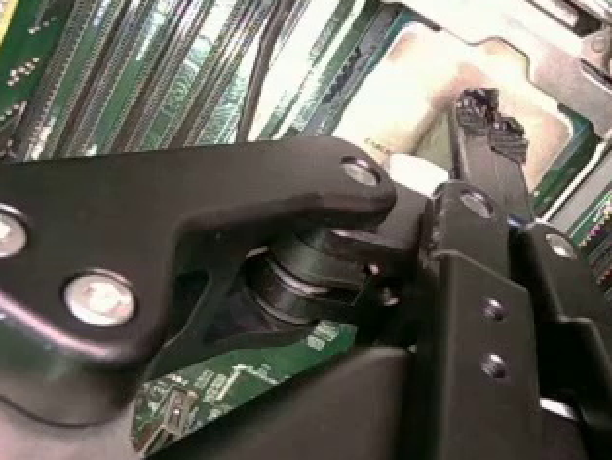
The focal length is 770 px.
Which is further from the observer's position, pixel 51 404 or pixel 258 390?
pixel 258 390

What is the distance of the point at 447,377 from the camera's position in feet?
0.256

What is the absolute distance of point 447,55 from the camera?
0.484 ft

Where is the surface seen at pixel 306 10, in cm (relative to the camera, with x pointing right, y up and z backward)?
(0.0, 4.3, -15.2)

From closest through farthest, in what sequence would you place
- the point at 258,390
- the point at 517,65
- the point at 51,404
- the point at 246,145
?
the point at 51,404
the point at 246,145
the point at 517,65
the point at 258,390

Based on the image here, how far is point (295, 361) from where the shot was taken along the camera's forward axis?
20.4 centimetres

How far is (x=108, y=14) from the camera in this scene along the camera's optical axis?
0.512ft

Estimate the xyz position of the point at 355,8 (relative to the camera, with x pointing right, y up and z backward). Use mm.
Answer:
(10, 44, -150)

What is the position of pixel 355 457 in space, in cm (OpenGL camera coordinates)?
(0.5, -2.1, -7.3)

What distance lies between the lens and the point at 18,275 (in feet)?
0.232

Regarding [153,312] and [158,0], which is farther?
[158,0]

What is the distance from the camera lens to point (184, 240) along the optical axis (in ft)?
0.285

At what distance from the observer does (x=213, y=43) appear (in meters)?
0.158

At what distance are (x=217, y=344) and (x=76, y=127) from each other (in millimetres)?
83

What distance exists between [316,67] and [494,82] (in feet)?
0.119

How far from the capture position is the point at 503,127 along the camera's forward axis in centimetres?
15.1

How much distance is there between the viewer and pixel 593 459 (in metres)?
0.085

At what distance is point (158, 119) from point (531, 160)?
0.079 meters

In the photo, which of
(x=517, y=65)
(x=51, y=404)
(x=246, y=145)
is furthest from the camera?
(x=517, y=65)

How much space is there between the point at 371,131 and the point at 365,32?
2.0 cm

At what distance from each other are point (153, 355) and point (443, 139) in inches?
3.73

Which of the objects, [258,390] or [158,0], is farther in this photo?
[258,390]

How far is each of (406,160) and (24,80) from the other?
74 millimetres
